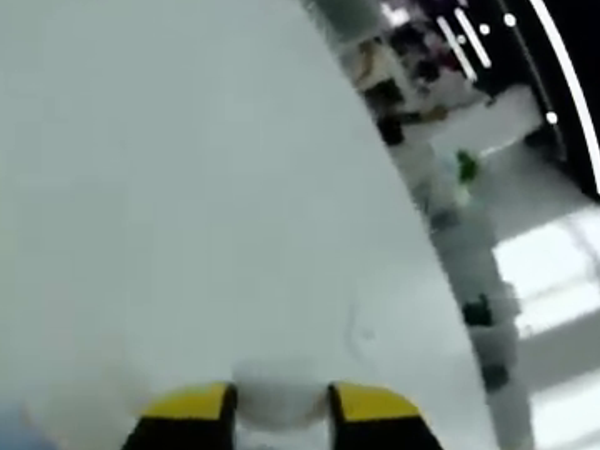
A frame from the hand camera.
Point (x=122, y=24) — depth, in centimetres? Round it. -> About 21 centimetres from the camera.
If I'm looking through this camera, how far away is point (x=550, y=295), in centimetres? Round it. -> That's 279 centimetres.
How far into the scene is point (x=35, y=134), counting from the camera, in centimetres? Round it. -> Approximately 13 centimetres.
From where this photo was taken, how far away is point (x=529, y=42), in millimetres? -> It's roughly 3684 millimetres from the lens.
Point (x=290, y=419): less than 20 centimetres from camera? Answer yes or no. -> yes
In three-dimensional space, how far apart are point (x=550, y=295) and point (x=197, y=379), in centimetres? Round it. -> Around 370 centimetres, point to point.
